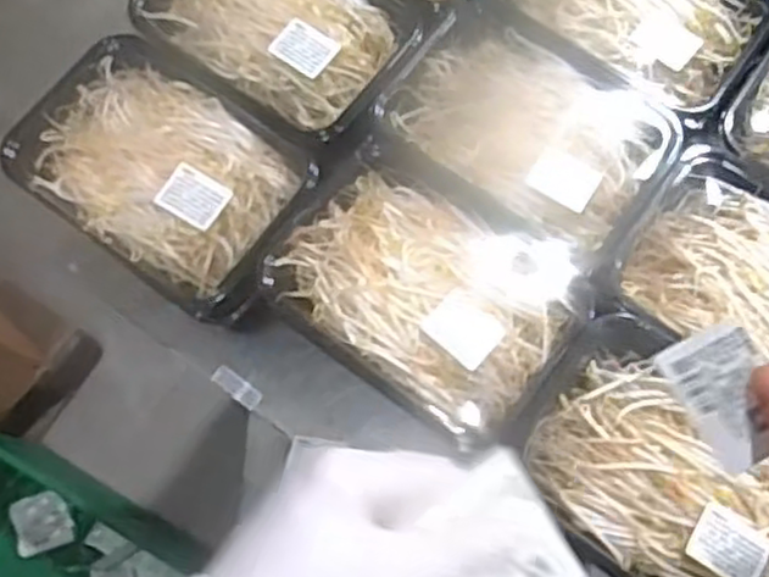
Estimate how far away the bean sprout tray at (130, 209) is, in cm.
55.7
